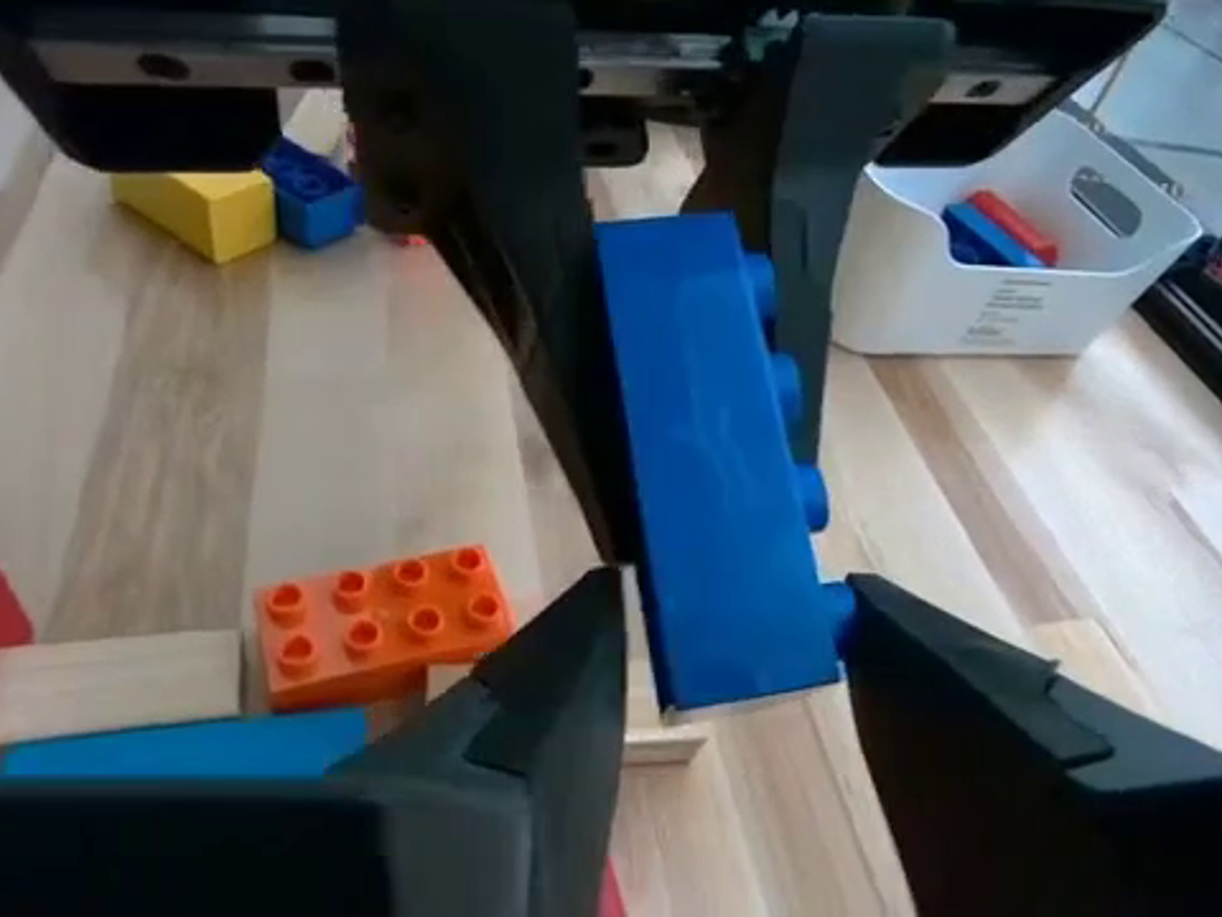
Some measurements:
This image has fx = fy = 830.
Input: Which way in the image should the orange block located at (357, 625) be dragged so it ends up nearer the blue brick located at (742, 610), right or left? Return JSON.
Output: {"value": "right"}
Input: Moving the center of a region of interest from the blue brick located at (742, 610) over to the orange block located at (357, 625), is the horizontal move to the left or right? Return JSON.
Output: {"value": "left"}
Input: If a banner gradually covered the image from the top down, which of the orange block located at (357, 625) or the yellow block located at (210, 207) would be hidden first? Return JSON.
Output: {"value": "the yellow block"}
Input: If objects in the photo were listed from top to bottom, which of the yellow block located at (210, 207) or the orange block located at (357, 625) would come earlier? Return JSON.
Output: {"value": "the yellow block"}
